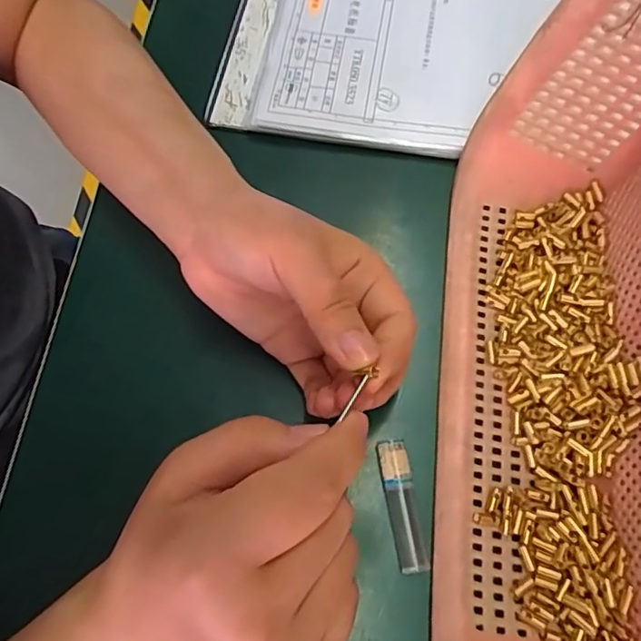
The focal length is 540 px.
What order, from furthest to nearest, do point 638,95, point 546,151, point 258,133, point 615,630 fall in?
point 258,133 > point 546,151 > point 638,95 > point 615,630

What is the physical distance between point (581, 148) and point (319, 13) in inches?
7.28

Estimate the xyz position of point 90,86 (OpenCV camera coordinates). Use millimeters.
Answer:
(-115, -117, 272)

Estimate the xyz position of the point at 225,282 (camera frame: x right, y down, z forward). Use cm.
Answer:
(-4.1, -1.6, 23.7)

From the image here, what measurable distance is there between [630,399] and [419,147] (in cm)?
17.1

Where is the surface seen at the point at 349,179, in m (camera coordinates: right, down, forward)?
(0.017, -0.085, 0.327)

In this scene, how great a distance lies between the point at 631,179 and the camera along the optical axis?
10.46 inches

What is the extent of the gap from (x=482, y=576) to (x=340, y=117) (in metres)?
0.247

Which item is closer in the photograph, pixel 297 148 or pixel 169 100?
pixel 169 100

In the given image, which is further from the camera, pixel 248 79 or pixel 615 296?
pixel 248 79

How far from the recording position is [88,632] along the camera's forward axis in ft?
0.581

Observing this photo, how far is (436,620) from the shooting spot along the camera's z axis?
0.730ft

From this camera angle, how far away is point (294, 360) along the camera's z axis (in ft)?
0.850

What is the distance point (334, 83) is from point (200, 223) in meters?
0.148

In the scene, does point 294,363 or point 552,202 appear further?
point 552,202

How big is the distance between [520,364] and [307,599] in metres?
0.150

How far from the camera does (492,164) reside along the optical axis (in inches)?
11.18

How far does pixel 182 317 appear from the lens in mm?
292

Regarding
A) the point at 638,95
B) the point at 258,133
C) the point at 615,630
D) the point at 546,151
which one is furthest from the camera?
the point at 258,133

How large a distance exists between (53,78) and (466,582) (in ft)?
1.031

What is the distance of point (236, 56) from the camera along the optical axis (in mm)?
345

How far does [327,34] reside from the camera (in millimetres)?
337

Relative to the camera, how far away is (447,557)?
0.757ft
